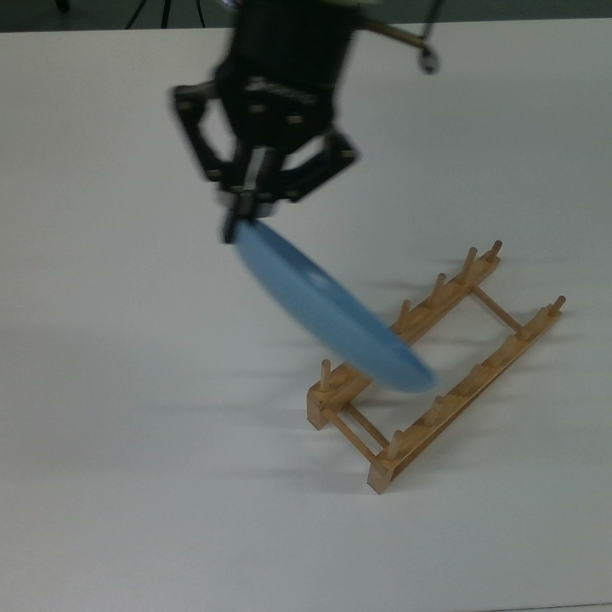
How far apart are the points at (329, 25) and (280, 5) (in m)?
0.030
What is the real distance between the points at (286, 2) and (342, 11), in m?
0.037
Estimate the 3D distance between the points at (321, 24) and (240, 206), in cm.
13.9
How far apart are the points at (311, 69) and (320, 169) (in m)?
0.076
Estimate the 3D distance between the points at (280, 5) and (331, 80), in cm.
5.5
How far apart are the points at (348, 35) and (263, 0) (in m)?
0.054
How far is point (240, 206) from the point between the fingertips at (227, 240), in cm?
2.8
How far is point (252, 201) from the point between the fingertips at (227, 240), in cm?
3.7
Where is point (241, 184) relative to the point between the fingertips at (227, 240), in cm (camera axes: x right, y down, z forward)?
1.4, -3.5, -3.2
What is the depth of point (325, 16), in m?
0.436
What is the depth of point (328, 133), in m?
0.504
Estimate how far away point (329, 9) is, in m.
0.434
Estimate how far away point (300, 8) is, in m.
0.431
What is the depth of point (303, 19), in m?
0.434
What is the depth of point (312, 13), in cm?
43.3
